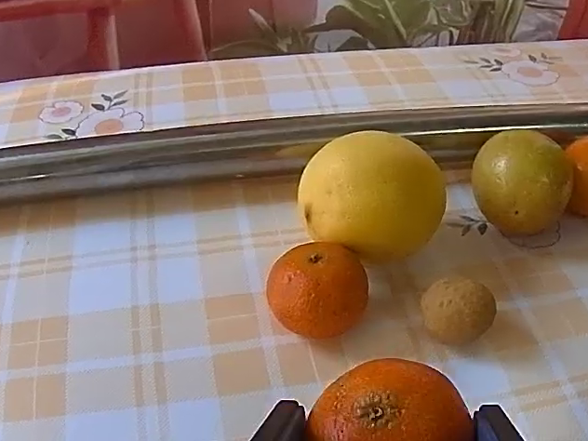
Would the yellow fruit seen at (368, 193) overhang the gripper more than the small brown round fruit seen at (456, 306) does? Yes.
Would the large orange seen at (389, 436) have to move rightward in the picture to reach its centre? No.
Scanning upward from the bottom edge of the image, which of the large orange seen at (389, 436) or the yellow fruit seen at (368, 193) do you hit first? The large orange.
Which way should a virtual pan shift the view, left or right, so that the small brown round fruit seen at (456, 306) drifts toward the centre? Right.
Suppose a sound pulse were emitted from the camera. Which would it hit later, the large orange seen at (389, 436) or the yellow fruit seen at (368, 193)? The yellow fruit.
After the wrist spins the camera 360 degrees about its viewing axis, where does the small brown round fruit seen at (456, 306) appear, left or right? Right.
